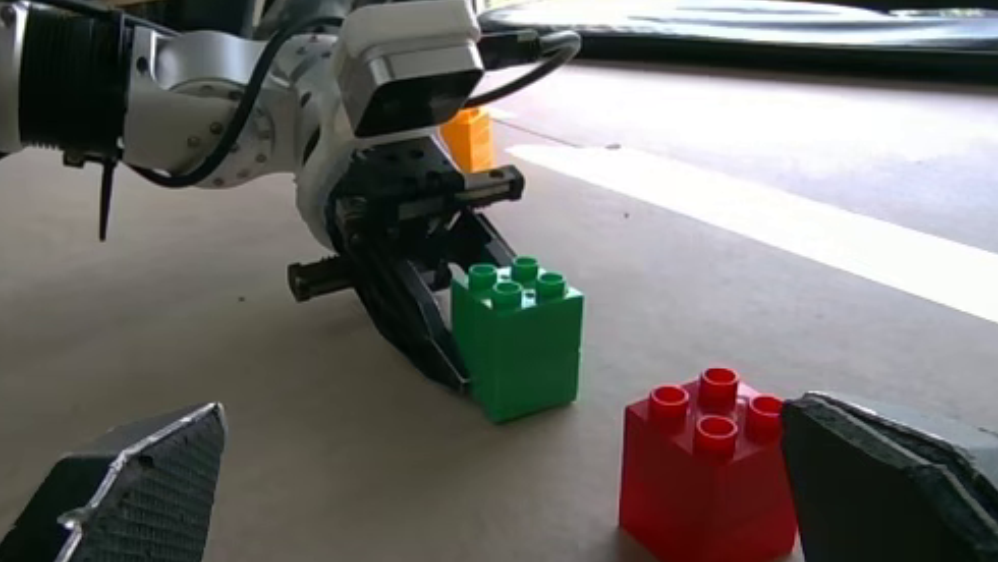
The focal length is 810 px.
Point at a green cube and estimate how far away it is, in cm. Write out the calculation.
Position in the image: (518, 316)
Edges: (460, 348), (581, 327)
Size in pixels = √((581 − 460)² + (348 − 327)²) = 123 px
Actual size ≈ 3.9 cm
Distance from the camera = focal length × actual size / size in pixels = 810 × 3.9 / 123 = 25.7 cm
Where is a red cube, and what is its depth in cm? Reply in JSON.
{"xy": [703, 477], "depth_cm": 17.6}
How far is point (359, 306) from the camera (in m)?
0.333
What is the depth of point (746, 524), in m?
0.183
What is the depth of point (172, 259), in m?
0.386
